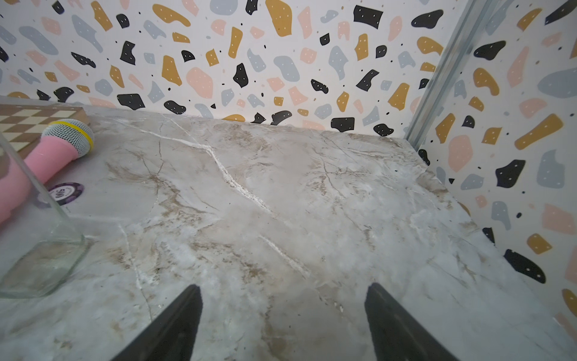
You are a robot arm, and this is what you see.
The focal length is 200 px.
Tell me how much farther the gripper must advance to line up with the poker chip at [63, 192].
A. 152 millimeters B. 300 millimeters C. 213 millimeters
A
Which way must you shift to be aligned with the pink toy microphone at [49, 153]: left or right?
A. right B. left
B
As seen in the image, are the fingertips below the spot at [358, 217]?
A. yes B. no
A
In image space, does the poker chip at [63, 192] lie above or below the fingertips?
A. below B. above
B
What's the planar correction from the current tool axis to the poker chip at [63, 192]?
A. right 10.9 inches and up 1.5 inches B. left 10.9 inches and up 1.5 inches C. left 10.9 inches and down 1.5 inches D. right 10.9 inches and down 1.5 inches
C
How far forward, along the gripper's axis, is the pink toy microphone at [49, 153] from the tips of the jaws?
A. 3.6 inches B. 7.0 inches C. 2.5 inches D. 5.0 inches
B
